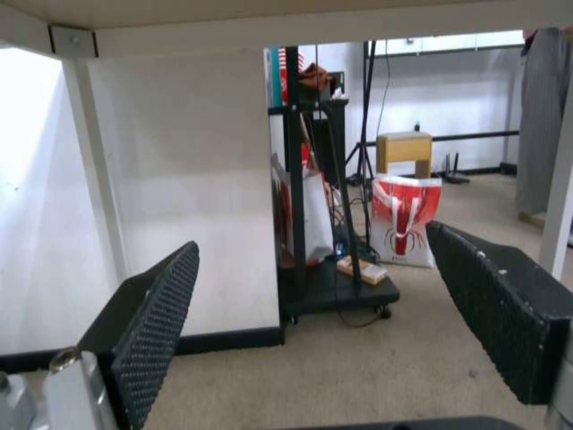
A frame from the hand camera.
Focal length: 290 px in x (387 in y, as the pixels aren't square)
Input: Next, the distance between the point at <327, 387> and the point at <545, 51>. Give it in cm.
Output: 177.6 centimeters
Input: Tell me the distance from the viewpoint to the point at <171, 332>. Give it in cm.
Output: 10.0 centimeters
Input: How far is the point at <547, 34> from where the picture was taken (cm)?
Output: 151.1 centimeters
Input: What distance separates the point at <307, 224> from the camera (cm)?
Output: 109.0 centimeters
